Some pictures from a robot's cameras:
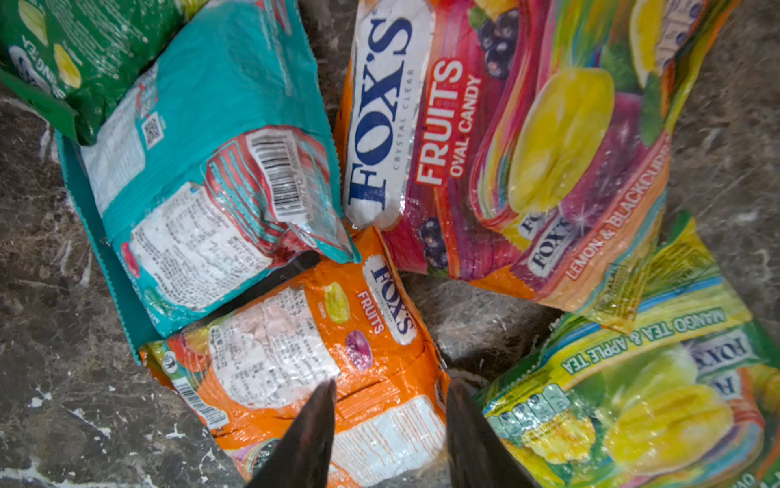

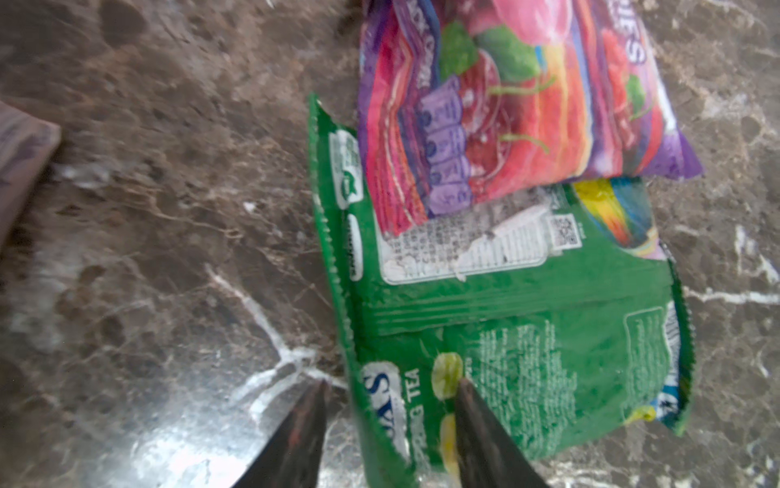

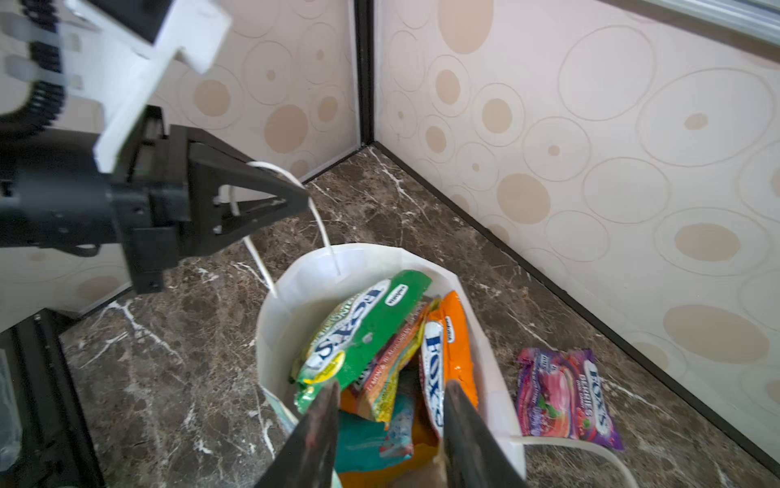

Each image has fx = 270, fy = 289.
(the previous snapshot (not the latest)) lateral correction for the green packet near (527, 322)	right
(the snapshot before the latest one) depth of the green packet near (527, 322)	9.1 cm
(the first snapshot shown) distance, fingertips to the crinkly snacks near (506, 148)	9.9 cm
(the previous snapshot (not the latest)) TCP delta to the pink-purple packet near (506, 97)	3.3 cm right, 8.7 cm up, 2.1 cm forward
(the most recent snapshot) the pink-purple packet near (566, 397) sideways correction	26.8 cm right
